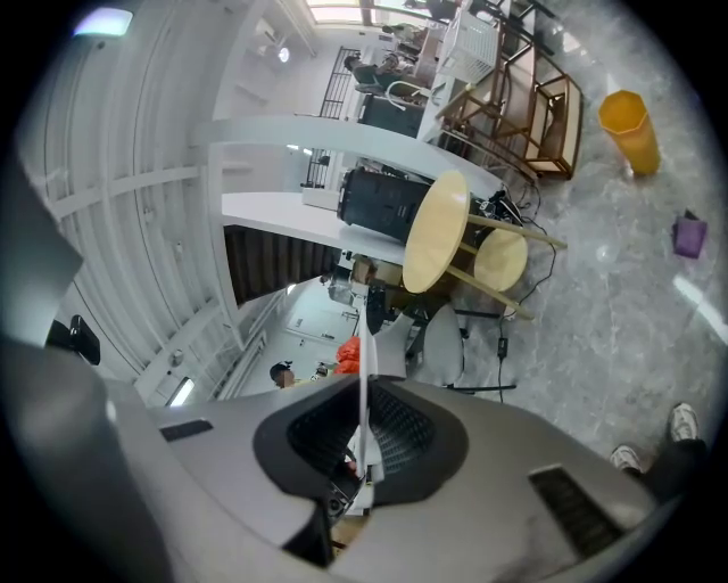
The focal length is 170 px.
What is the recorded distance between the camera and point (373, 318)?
118.4cm

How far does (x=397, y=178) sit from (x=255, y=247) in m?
2.079

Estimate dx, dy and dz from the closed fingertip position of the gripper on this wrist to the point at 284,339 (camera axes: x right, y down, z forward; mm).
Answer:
(-1733, 1084, 3381)

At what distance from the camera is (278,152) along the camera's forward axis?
4692 millimetres

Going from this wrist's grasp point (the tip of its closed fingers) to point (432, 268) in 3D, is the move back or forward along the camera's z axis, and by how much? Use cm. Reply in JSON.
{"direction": "forward", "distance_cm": 49.2}

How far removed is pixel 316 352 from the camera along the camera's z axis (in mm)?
3467

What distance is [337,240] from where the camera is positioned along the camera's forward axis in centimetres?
157.2

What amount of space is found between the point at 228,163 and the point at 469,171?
712.4 cm

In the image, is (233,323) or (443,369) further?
(233,323)

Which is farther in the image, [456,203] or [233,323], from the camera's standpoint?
[233,323]

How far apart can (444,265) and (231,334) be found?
308.7 centimetres

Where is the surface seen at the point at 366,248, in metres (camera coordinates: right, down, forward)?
(0.021, -0.367, 1.586)

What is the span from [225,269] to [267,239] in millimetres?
747

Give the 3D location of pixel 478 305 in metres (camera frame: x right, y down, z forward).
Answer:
(0.869, 0.136, 1.174)

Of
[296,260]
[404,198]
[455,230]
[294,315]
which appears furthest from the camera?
[294,315]

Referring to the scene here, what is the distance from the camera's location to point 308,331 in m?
3.823

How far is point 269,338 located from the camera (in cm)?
338.6

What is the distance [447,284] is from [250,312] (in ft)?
9.877

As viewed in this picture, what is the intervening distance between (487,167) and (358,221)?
3.858 ft

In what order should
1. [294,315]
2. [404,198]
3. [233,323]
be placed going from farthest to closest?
[294,315], [233,323], [404,198]

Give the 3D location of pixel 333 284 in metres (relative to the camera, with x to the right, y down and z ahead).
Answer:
(-0.501, -0.063, 2.778)

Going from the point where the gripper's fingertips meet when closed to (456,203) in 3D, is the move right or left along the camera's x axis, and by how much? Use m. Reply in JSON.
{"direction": "right", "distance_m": 0.318}

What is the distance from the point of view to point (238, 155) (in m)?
4.315

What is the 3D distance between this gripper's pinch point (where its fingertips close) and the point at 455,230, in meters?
0.533

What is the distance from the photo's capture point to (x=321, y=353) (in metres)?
3.476

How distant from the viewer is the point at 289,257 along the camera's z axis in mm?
2743

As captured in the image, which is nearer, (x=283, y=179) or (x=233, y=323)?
(x=233, y=323)
